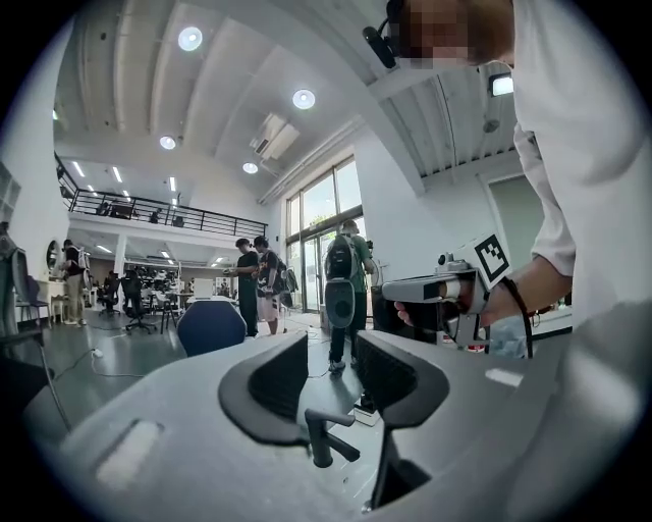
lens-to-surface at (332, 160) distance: 4.15 metres
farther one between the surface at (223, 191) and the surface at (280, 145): the surface at (223, 191)
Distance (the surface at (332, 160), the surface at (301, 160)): 1.02 metres
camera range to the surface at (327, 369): 1.46 metres
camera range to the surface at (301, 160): 4.35 metres
